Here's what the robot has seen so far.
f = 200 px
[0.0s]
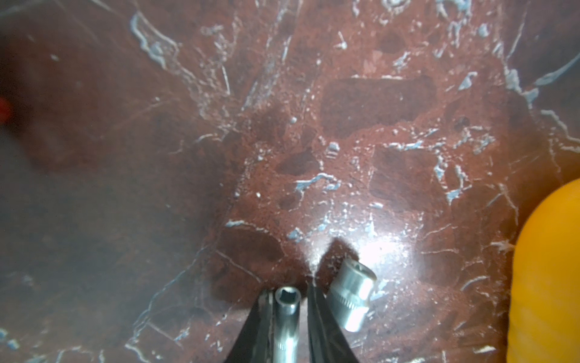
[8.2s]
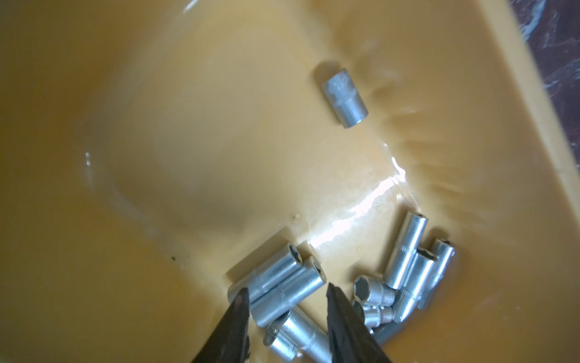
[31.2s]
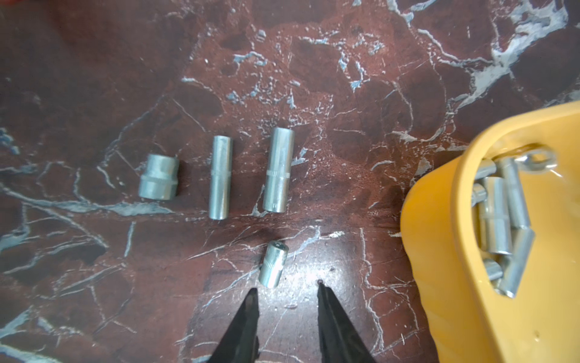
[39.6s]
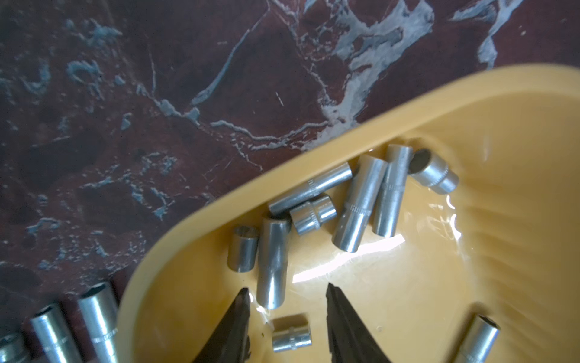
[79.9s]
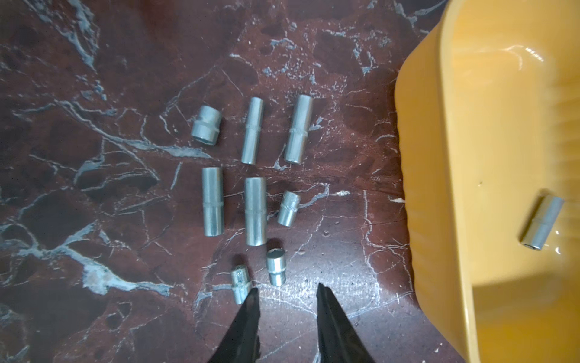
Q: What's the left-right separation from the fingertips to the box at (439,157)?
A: About 84 mm to the right, I think.
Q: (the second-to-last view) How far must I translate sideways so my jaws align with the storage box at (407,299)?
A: For the storage box at (407,299): 75 mm to the right.
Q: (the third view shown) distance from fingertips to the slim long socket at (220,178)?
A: 71 mm in a straight line.
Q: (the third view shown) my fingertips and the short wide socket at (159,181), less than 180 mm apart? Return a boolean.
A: True
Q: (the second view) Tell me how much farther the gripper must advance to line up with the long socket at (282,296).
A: 15 mm from the fingertips.
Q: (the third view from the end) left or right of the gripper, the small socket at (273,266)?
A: Left, judging by the image.
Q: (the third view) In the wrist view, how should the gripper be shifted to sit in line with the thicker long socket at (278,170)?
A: Shift 7 mm to the left and 38 mm up.
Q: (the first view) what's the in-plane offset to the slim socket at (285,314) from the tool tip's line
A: Translate 2 mm to the left and 1 mm down.
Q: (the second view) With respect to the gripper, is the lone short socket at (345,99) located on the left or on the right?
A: Hmm, right.
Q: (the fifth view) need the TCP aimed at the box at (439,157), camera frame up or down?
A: Up, in its own frame.
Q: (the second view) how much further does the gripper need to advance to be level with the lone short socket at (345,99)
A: Estimated 42 mm.
